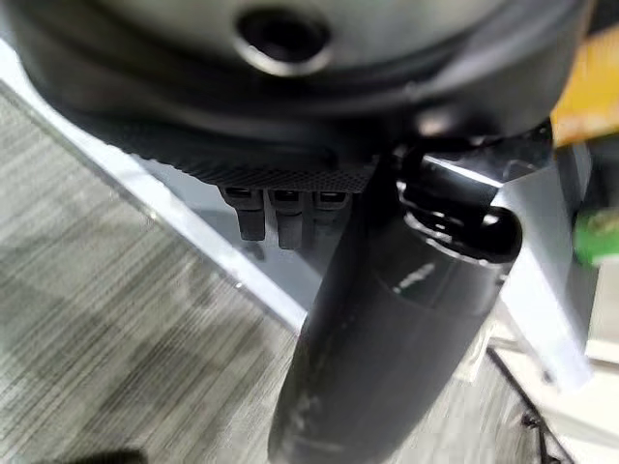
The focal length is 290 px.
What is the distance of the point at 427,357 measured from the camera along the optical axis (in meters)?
0.063

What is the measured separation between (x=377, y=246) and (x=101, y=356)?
1.852 ft

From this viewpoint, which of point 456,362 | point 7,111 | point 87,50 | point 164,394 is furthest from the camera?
point 164,394

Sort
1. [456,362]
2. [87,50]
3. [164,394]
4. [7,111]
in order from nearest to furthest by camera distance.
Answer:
[87,50] < [456,362] < [7,111] < [164,394]

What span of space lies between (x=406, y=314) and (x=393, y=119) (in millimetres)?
38

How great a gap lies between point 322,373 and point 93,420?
57.2cm

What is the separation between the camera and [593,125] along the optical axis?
0.184 m

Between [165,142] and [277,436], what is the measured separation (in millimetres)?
96

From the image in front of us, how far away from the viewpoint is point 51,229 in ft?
1.405

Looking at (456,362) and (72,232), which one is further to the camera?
(72,232)

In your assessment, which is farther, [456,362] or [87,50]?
[456,362]

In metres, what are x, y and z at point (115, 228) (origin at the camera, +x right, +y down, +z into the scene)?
(-0.333, -0.024, 0.471)

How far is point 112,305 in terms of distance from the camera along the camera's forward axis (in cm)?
46.7

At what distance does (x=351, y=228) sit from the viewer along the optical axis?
7.0 cm

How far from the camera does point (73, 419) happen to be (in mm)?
440

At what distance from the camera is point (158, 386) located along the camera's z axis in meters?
0.499

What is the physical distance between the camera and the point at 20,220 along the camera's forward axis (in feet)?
1.343

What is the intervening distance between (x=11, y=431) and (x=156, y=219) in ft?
1.180

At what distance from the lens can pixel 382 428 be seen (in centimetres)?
7.3

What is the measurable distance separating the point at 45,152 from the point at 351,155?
56.2cm

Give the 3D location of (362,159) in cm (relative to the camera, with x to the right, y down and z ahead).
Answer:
(0.8, -1.8, 6.1)

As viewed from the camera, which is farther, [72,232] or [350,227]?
[72,232]

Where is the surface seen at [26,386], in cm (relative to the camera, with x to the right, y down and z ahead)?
(-42.5, 20.4, 41.2)
